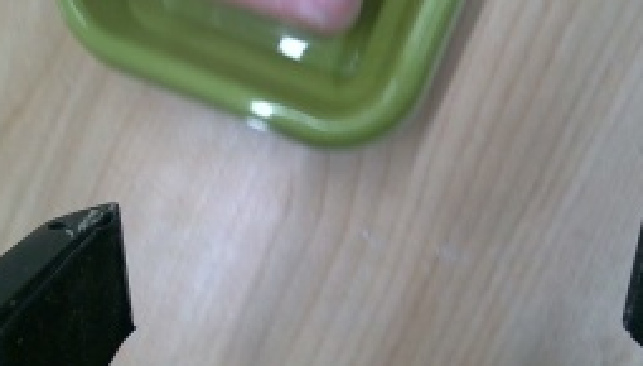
Prompt: Please give distance of the dish near <341, 107> from the surface at <409, 8>. [centimetres]
Response: 2.7

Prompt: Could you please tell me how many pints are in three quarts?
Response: There are six pints in three quarts.

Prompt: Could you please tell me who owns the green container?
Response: Sorry, the photo can't show that.

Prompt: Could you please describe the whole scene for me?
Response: A glossy green container with rounded corners sits on a light wood-grain surface, with part of something pink visible inside it. Dark gripper jaws show at the left and right edges of the view. The container is cut off by the top of the photo.

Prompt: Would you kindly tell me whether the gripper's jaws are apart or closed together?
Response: The gripper's jaws are apart.

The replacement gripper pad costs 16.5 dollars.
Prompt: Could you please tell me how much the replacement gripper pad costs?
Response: The replacement gripper pad costs 16.5 dollars.

Prompt: From where this photo was taken, how far away is the dish near <341, 107> in centimetres?
Response: 12.8

Prompt: Out of the surface at <162, 210> and the surface at <581, 31>, which is closer in?
Response: surface at <581, 31>

